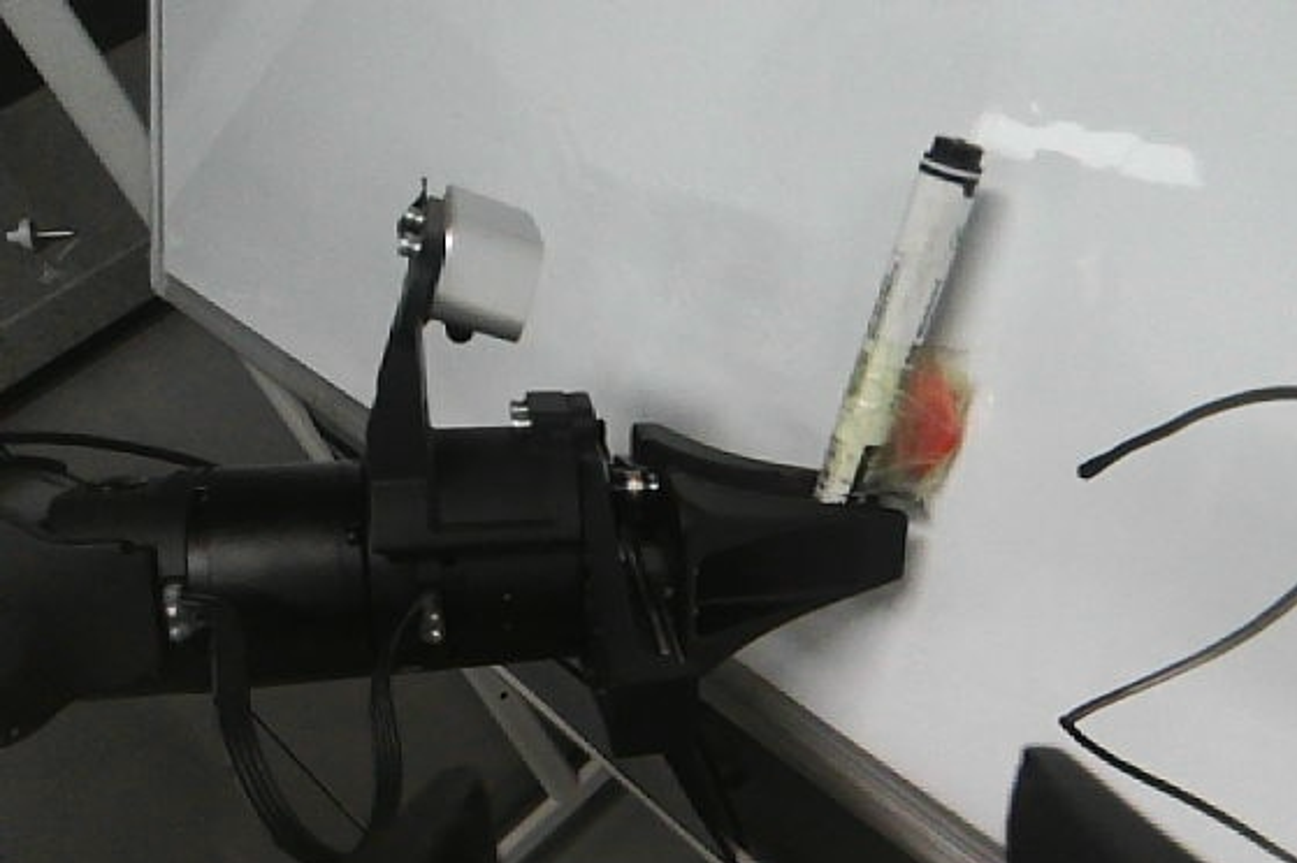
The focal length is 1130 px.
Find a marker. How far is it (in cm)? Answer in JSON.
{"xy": [924, 249], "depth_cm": 28.8}
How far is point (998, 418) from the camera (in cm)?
30.2
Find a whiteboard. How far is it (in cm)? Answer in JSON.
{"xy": [1230, 196], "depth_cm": 25.2}
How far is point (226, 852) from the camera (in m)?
1.206
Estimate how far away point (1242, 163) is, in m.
0.250
